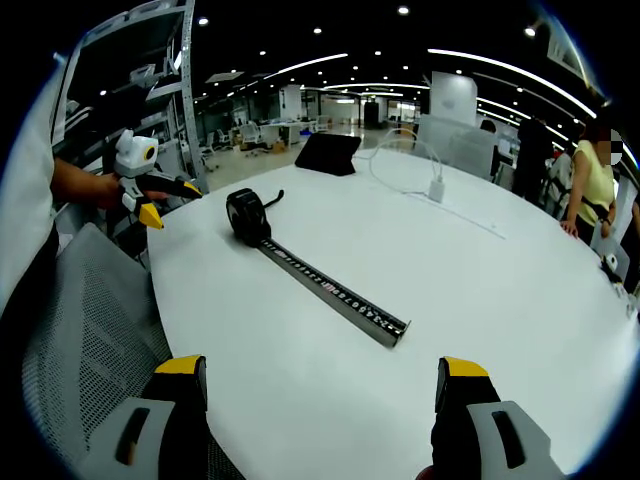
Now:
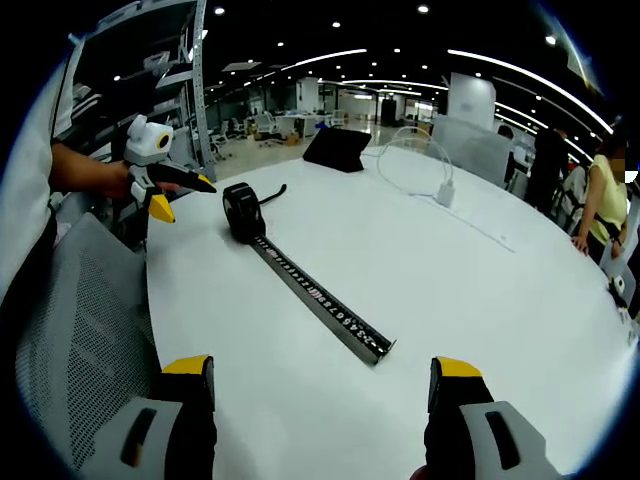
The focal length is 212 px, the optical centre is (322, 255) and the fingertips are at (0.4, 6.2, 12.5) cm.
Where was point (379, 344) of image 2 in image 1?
[395, 326]
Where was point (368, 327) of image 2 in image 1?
[383, 312]
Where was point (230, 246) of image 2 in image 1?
[236, 250]
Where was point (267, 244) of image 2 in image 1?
[275, 246]
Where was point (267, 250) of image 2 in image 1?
[275, 251]
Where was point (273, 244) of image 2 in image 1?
[281, 246]
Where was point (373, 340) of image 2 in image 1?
[389, 324]
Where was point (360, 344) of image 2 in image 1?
[378, 328]
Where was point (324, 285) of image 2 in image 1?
[335, 279]
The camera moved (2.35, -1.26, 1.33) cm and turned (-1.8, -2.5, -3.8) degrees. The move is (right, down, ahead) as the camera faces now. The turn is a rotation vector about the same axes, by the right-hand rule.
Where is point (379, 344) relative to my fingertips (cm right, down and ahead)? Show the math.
Match in image 1: (395, 326)
Lens distortion: small
With the camera's turn undone = (395, 326) rotated by (1.8, 2.5, 3.8) degrees = (400, 325)
Parallax in x = 400 - 379 = 21 px
Pixels from centre = 400 - 322 = 78 px
Depth = (focal length × move right - pixels from centre × move ahead) / parallax = (212 × 2.35 - 78 × 1.33) / 21 = (498.2 - 103.74) / 21 = 394.46 / 21 = 18.8 cm
Right of the camera ≈ 5.6 cm
Down from the camera ≈ 8.6 cm
Offset = (right, down, depth) - fingertips = (5.6, 8.6, 18.8) - (0.4, 6.2, 12.5) = (5.2, 2.4, 6.3) cm
Between the fingers? no
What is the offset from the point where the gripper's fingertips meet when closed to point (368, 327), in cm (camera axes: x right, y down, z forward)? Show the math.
Match in image 1: (383, 312)
Lens distortion: small
With the camera's turn undone = (383, 312) rotated by (1.8, 2.5, 3.8) degrees = (389, 310)
Parallax in x = 389 - 368 = 21 px
Pixels from centre = 389 - 322 = 67 px
Depth = (focal length × move right - pixels from centre × move ahead) / parallax = (212 × 2.35 - 67 × 1.33) / 21 = (498.2 - 89.11) / 21 = 409.09 / 21 = 19.5 cm
Right of the camera ≈ 4.5 cm
Down from the camera ≈ 7.0 cm
Offset = (right, down, depth) - fingertips = (4.5, 7.0, 19.5) - (0.4, 6.2, 12.5) = (4.1, 0.8, 7.0) cm
Between the fingers? no
